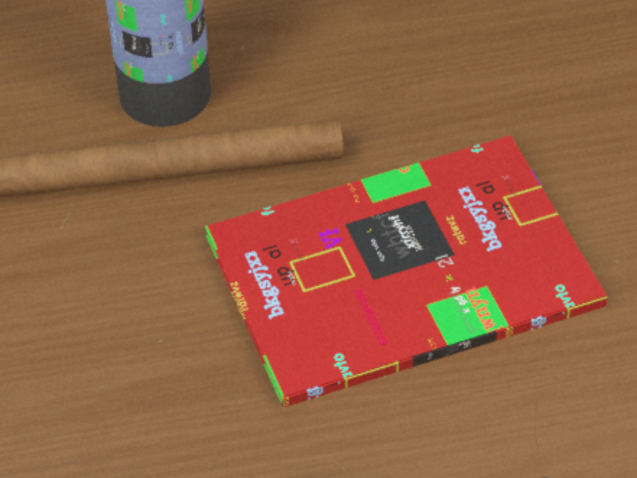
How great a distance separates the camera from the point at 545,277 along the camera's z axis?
1259mm

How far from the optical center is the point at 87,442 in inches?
47.26

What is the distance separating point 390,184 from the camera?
4.293ft

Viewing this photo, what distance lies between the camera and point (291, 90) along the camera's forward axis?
137.5 cm

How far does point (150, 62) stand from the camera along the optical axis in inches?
51.68

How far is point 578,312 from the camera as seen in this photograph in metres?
1.250

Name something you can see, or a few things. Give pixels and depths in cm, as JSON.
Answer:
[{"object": "book", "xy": [402, 269], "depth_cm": 126.5}, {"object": "hammer", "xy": [71, 169], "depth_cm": 130.6}]
